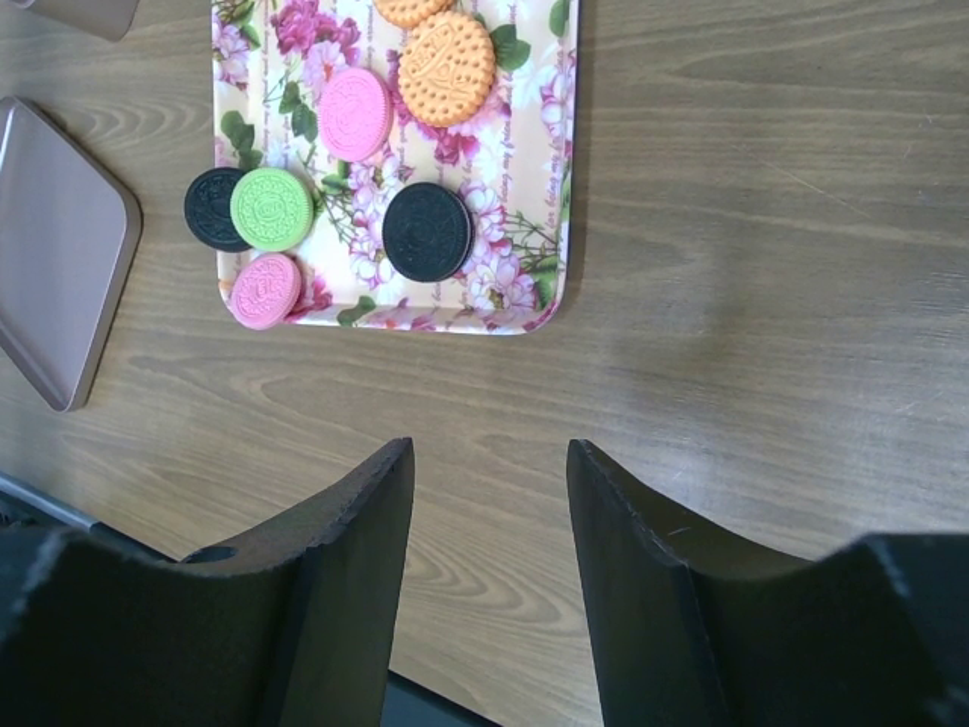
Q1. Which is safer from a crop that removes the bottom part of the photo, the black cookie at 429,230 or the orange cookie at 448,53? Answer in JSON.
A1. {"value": "the orange cookie"}

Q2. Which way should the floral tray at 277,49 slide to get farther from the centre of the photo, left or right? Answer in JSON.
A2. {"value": "left"}

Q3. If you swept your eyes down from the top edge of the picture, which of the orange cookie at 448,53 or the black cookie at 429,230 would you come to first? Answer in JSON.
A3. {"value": "the orange cookie"}

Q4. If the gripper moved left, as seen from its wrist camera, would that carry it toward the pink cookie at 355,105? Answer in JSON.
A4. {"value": "yes"}

